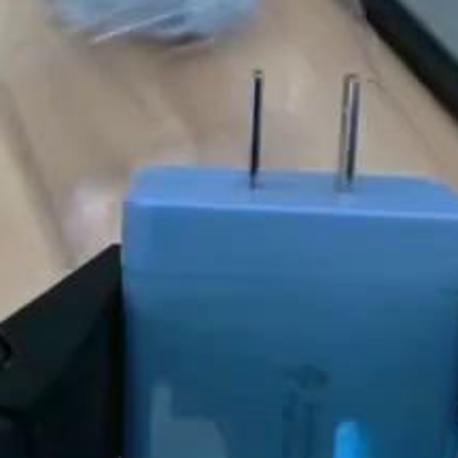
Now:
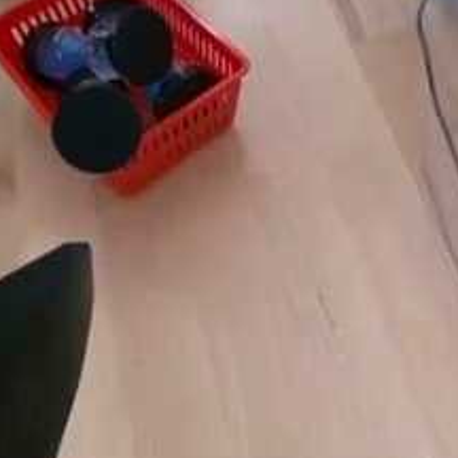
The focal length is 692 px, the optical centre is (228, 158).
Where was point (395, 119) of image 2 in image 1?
[34, 179]
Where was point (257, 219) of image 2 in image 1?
out of view
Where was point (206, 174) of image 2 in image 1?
out of view
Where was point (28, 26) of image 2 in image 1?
out of view
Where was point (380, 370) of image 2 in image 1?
out of view
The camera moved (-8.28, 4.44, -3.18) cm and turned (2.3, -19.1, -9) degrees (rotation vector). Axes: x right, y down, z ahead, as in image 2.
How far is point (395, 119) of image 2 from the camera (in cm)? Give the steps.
Match in image 1: (34, 179)
Lens distortion: small
With the camera's turn undone = (34, 179) rotated by (-2.3, 19.1, 9) degrees = (266, 194)
Shift in x = 266 - 395 = -129 px
Pixels from centre = 266 - 228 = 38 px
Depth = (focal length * move right - pixels from centre * move ahead) / shift = (692 * (-8.28) - 38 * (-3.18)) / (-129) = (-5729.76 - (-120.84)) / (-129) = -5608.92 / (-129) = 43.5 cm
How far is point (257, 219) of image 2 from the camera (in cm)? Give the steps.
Match in image 1: out of view, so can't triangulate
Estimated depth ~ 40.4 cm
